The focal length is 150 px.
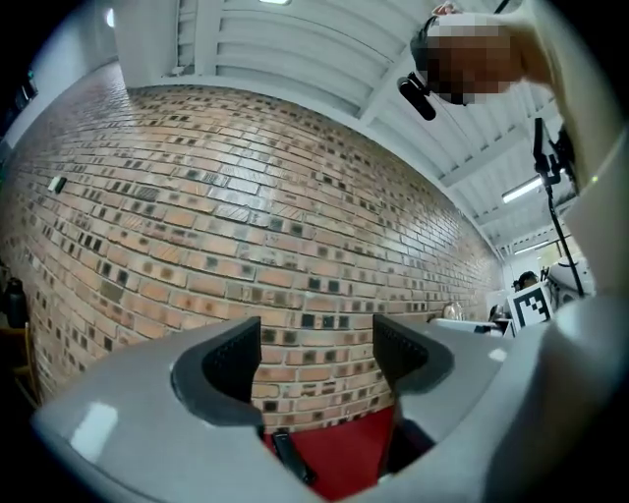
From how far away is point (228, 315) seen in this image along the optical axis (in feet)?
1.158

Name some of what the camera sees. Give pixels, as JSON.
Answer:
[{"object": "telephone", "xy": [292, 460]}]

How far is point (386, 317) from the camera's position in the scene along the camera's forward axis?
0.092 meters
